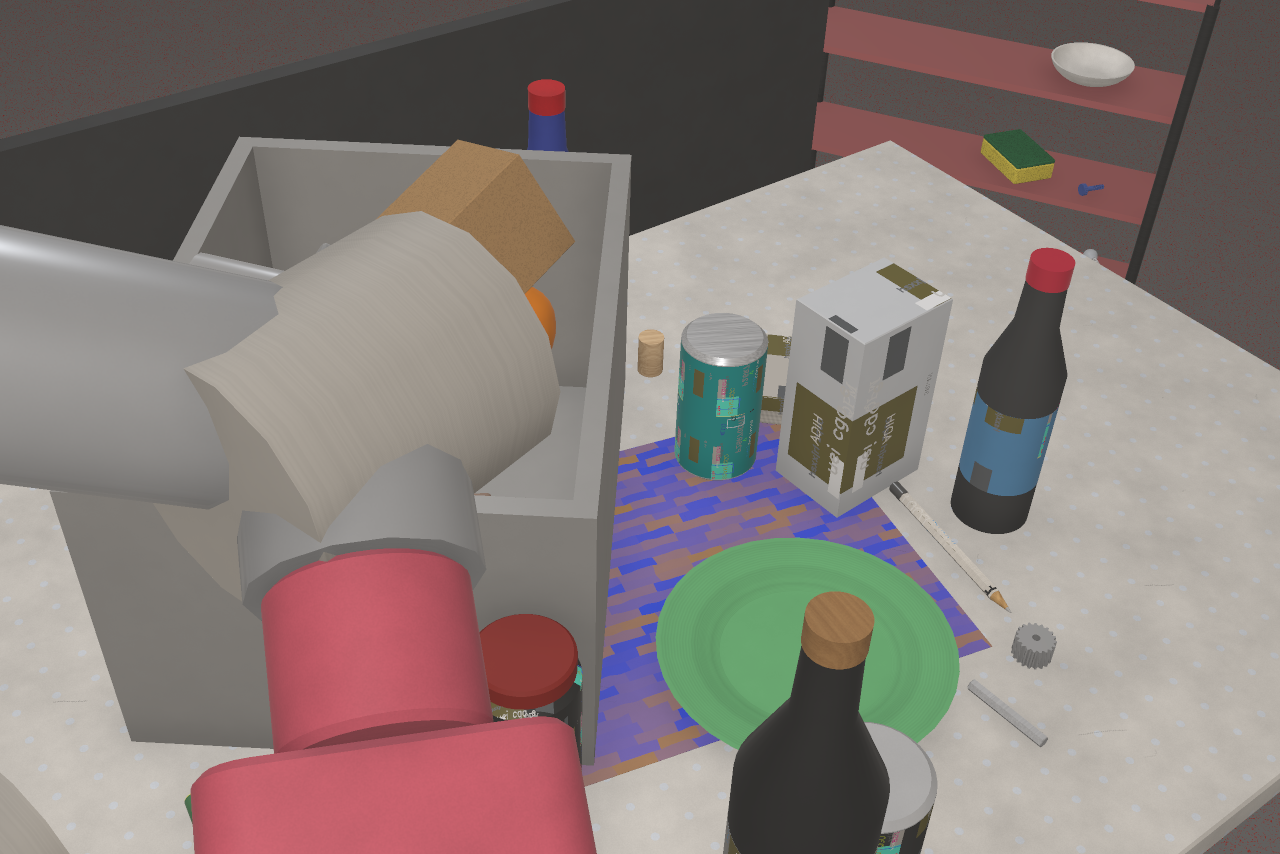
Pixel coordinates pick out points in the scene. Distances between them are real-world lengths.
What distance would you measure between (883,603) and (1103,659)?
157 millimetres

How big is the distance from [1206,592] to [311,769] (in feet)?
2.62

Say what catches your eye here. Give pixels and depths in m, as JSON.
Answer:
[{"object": "pencil", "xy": [948, 544], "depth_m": 1.062}, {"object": "plate", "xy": [757, 631], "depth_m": 0.996}]

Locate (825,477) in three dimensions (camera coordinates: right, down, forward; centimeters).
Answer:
(14.2, 3.9, 108.3)

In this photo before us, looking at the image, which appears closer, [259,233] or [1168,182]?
[259,233]

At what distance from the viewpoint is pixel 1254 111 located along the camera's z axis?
12.008ft

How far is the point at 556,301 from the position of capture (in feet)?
3.77

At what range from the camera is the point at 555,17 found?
1.36m

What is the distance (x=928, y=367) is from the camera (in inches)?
41.77

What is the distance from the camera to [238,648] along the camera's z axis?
33.48 inches

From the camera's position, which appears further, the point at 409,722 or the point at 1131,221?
the point at 1131,221

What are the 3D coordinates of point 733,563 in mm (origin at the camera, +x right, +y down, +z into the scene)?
(69, 100, 1035)

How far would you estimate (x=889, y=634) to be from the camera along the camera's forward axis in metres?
1.00

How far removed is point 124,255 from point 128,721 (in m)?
0.52

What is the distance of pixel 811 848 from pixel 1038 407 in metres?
0.46

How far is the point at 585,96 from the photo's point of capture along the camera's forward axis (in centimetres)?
143.9

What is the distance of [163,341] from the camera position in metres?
0.45

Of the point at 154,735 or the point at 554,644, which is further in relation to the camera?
the point at 154,735
